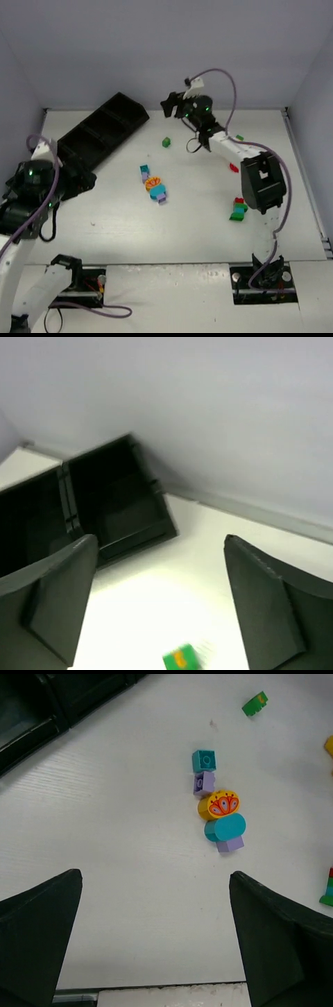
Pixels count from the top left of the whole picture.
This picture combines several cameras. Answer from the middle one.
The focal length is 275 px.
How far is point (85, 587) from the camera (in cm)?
13.1
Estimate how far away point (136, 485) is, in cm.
46.7
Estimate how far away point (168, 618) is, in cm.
32.6
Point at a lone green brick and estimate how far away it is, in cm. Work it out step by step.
Pixel: (180, 659)
Opposite edges: (163, 656), (197, 656)
Size in the image = 197 − 163 = 34 px
Actual size ≈ 3.4 cm
Distance = focal length × actual size / size in the image = 275 × 3.4 / 34 = 27.5 cm
